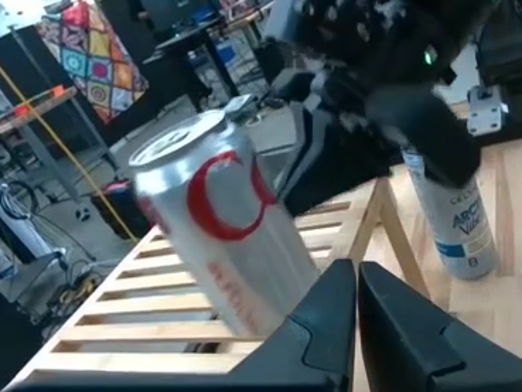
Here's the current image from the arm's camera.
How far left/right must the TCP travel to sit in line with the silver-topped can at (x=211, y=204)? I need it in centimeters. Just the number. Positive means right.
-5.6
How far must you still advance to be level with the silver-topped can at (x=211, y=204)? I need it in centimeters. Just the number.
9.5
